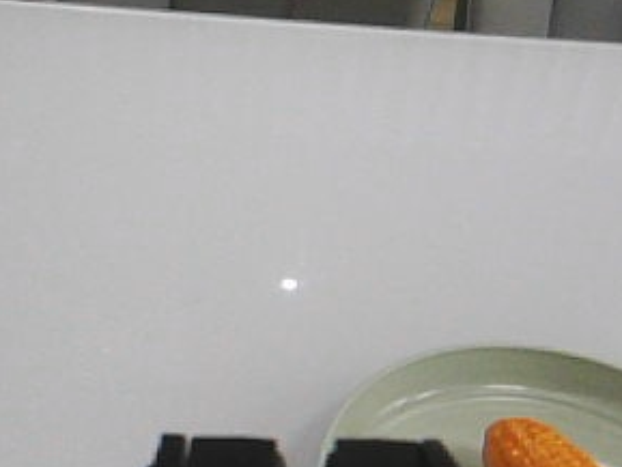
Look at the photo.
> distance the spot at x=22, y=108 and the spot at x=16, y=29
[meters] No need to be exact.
approx. 0.13 m
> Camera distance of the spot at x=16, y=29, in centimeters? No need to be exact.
approx. 79 cm
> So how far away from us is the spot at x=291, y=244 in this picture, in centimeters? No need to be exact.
approx. 60 cm
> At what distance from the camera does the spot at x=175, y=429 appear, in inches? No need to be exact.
approx. 18 in
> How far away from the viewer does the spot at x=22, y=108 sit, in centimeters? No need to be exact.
approx. 69 cm
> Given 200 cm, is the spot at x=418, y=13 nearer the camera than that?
yes
